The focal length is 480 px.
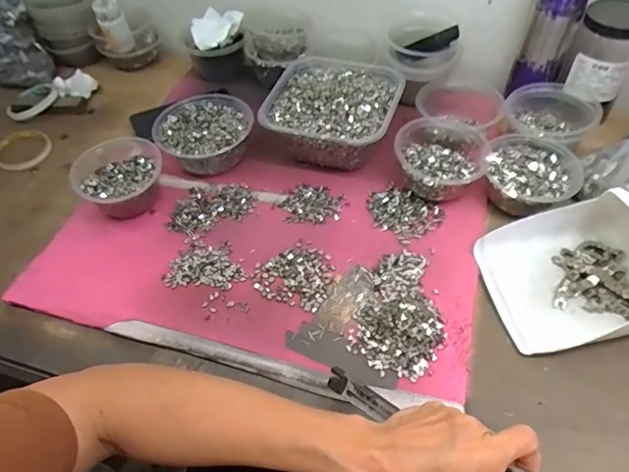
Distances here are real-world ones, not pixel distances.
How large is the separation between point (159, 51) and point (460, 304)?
0.684 m

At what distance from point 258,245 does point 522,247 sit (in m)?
0.313

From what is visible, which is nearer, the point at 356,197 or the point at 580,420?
the point at 580,420

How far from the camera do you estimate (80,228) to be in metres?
0.614

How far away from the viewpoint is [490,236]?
1.811 ft

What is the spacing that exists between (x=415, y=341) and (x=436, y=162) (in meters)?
0.229

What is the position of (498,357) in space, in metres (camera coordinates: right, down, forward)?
(0.187, 0.123, 0.484)

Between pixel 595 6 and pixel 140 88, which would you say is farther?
pixel 140 88

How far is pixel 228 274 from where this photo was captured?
1.823 ft

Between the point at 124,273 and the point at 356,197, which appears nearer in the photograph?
the point at 124,273

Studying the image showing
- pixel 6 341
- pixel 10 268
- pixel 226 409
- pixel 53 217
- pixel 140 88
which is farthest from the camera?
pixel 140 88

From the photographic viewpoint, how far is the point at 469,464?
31.6 cm

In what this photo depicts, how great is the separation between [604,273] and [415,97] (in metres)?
0.325

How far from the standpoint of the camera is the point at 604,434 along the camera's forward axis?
0.440 meters

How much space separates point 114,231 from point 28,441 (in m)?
0.345

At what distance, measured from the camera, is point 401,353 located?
479 mm

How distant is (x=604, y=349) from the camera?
487 mm

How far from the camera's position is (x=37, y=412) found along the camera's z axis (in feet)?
1.029

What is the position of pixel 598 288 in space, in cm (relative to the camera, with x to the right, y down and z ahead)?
(30.7, 5.7, 51.6)

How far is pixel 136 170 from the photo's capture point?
63.3 cm

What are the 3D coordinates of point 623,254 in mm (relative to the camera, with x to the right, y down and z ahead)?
(349, 21, 539)

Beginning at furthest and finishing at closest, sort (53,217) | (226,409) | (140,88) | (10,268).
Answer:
(140,88)
(53,217)
(10,268)
(226,409)

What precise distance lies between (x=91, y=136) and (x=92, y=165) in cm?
18.8
